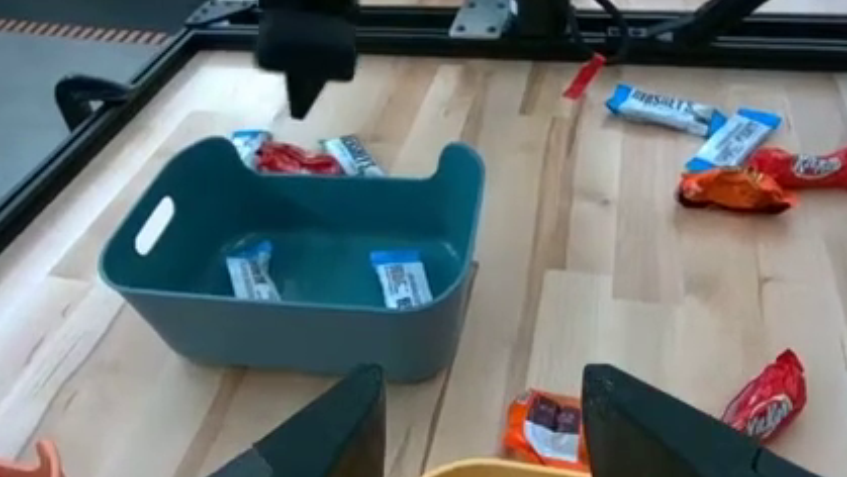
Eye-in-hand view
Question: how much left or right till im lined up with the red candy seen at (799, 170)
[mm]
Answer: Right 250 mm.

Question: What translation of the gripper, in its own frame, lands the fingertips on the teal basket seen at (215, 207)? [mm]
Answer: Left 154 mm, then down 51 mm, then forward 336 mm.

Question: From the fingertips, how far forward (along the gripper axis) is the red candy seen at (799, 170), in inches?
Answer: About 14.1 in.

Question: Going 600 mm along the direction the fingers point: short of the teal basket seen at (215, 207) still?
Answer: No.

